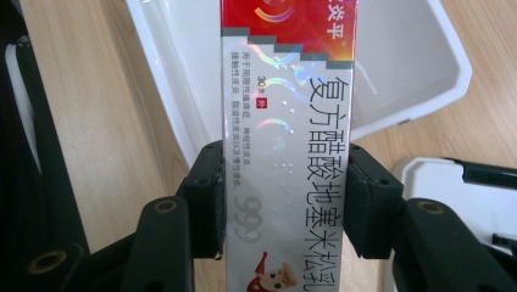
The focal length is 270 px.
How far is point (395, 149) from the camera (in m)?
0.28
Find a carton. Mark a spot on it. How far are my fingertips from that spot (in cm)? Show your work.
Where the fingertips would meet: at (278, 161), depth ~ 11.2 cm
Carton: at (287, 121), depth ~ 8.0 cm
Ahead = object depth - fingertip depth = 8.0 - 11.2 = -3.2 cm
Right of the fingertips ~ 0.0 cm
Down from the fingertips ~ -1.4 cm
Straight-line distance = sqrt(ahead**2 + right**2 + down**2) = sqrt((-3.2)**2 + 0.0**2 + (-1.4)**2) = 3.5 cm
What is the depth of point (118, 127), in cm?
26.6
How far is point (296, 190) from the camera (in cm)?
8.3
